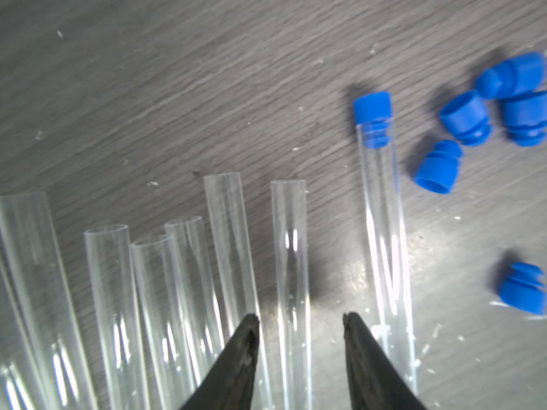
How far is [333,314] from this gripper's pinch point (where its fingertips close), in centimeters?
3.0

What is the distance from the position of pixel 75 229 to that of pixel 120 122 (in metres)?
0.05

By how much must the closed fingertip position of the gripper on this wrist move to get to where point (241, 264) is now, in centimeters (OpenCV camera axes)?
(-2.4, -2.1, 1.9)

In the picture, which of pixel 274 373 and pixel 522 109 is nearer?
pixel 522 109

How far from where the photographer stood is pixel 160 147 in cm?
10.9

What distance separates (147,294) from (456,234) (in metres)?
0.16

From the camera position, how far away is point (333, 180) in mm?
106

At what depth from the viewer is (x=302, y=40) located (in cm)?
9.9

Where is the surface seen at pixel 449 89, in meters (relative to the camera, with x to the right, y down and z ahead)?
(0.082, -0.050, 0.098)

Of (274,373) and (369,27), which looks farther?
(274,373)

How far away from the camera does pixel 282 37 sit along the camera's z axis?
3.91 inches

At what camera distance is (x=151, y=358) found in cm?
12.5

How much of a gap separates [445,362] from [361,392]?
9.2 centimetres

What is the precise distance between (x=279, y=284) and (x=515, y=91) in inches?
5.17

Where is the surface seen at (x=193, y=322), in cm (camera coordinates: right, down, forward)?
(-3.9, 5.5, 12.0)

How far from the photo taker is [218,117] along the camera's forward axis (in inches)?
4.16

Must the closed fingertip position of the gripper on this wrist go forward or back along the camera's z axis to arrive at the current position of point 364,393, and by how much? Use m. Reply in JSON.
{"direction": "back", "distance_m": 0.034}

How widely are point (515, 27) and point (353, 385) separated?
158 millimetres

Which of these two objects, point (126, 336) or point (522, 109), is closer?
point (522, 109)

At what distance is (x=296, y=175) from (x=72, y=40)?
0.11 metres

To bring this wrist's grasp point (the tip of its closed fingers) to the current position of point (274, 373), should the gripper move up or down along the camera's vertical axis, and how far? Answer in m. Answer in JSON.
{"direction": "down", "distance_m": 0.034}

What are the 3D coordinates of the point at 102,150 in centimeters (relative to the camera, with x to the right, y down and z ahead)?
(-7.7, -2.3, 11.1)

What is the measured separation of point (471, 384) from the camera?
118 mm

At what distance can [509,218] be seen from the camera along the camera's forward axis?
0.10 metres

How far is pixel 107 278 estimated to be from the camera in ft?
0.39
